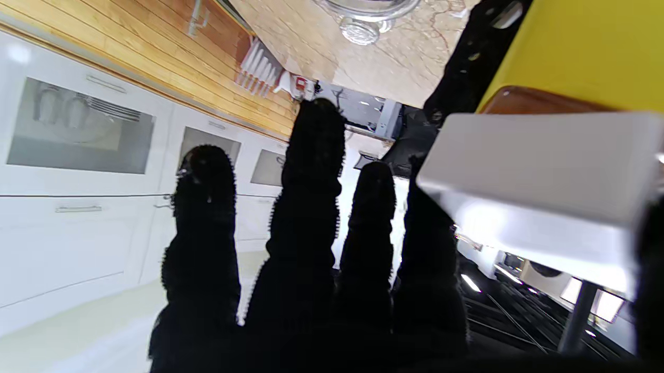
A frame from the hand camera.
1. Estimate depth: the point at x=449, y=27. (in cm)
About 43.2 cm
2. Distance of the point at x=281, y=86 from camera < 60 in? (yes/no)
Yes
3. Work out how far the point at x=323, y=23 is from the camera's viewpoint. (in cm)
About 54.7 cm
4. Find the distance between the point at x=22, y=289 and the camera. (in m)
About 0.432 m
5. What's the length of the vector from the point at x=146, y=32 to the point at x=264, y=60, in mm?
About 396 mm
